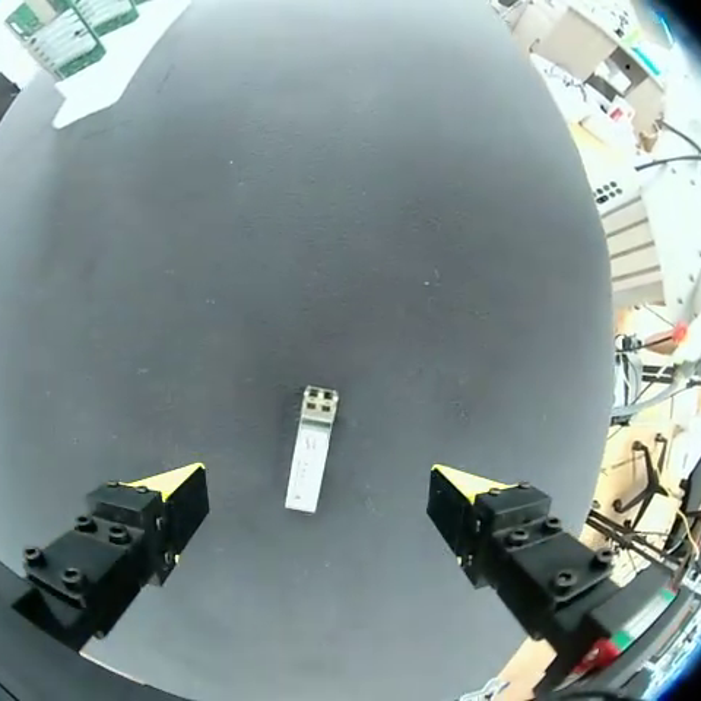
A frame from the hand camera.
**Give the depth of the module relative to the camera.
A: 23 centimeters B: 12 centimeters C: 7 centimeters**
B: 12 centimeters

